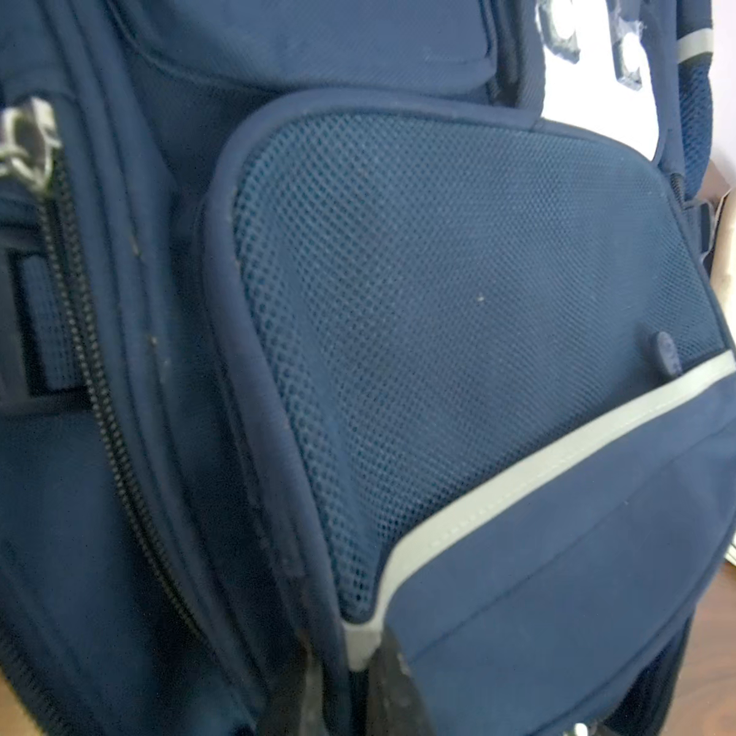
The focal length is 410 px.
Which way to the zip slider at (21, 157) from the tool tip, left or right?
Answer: Left.
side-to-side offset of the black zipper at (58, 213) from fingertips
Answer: 49mm left.
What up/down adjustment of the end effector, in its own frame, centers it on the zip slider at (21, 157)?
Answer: 88mm up.
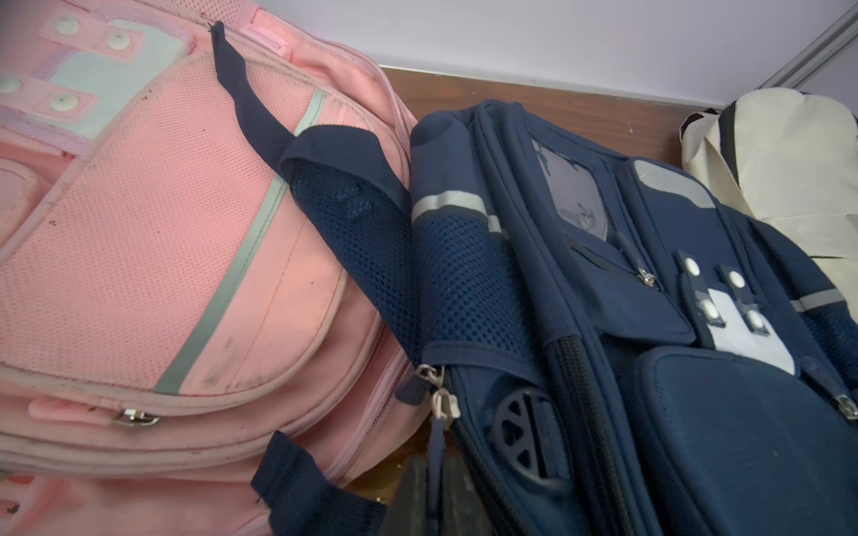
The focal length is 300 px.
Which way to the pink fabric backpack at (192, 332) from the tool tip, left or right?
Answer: Left.
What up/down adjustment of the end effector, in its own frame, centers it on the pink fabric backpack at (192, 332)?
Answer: 5mm up.
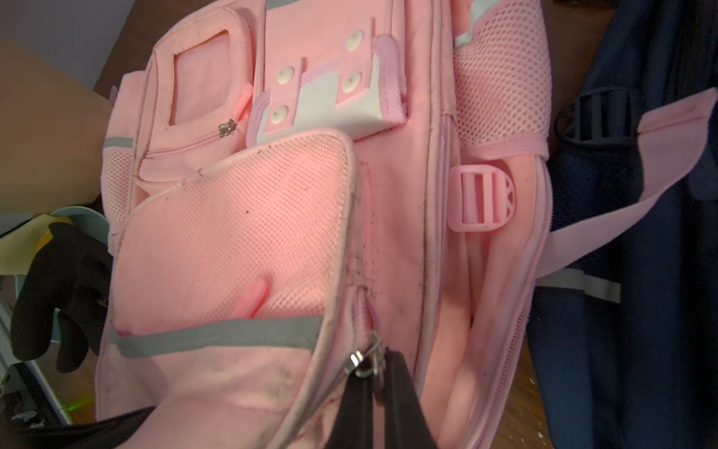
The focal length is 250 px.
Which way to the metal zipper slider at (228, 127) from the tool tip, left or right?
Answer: Left.
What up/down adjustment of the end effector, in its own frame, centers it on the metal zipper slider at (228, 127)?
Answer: 65mm up.
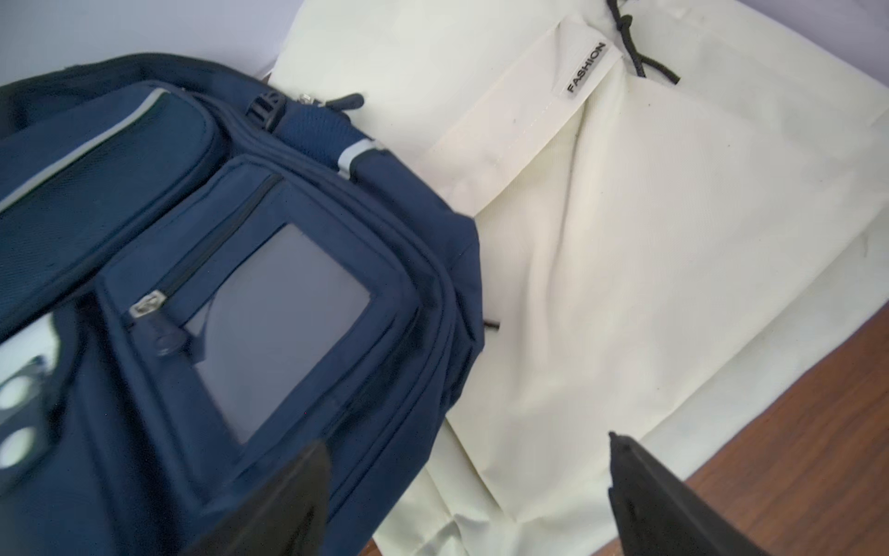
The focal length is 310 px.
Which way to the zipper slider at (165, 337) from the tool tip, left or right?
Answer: Left.
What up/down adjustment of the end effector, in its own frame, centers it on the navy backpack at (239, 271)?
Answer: 9mm up.
